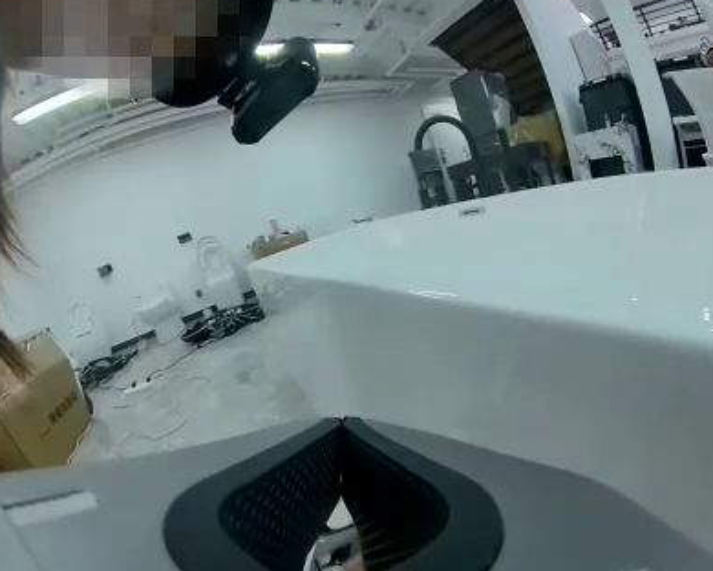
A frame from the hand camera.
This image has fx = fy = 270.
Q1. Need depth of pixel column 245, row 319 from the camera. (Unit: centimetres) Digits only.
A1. 231.7

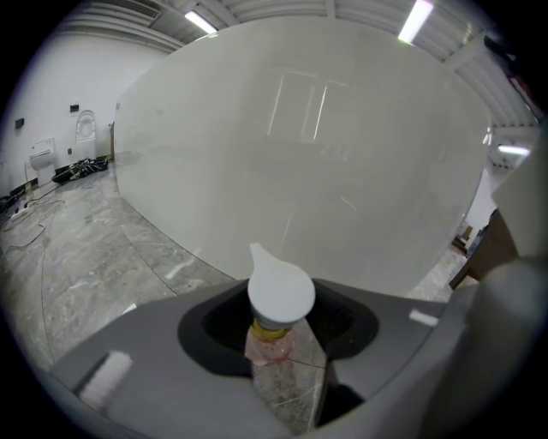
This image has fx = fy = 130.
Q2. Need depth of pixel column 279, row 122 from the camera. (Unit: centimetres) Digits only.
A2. 50.5

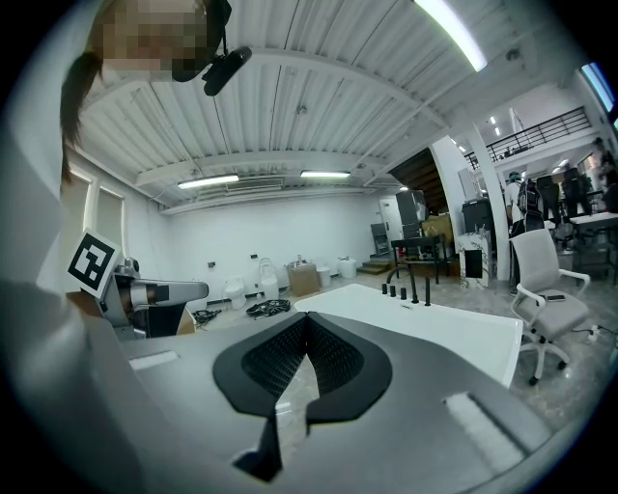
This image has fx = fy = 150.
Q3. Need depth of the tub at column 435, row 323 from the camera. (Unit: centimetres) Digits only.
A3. 61.4

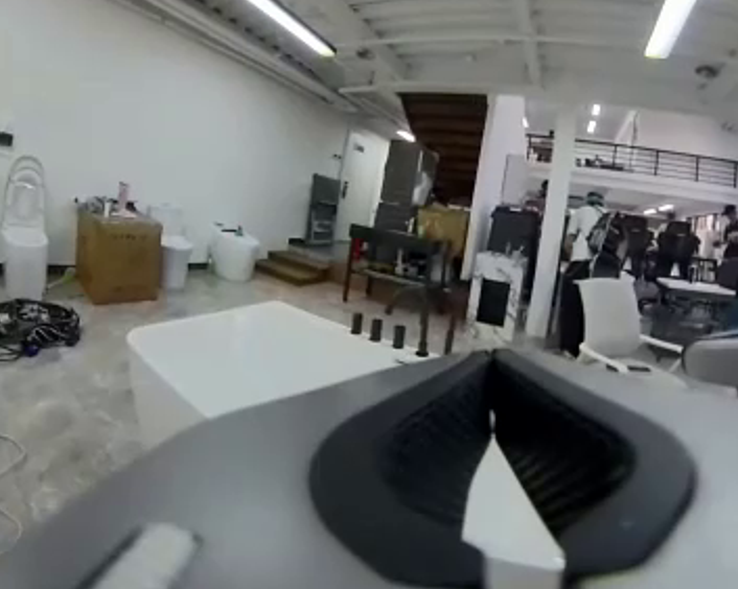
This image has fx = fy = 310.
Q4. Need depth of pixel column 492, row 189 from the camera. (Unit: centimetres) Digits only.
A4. 346.8

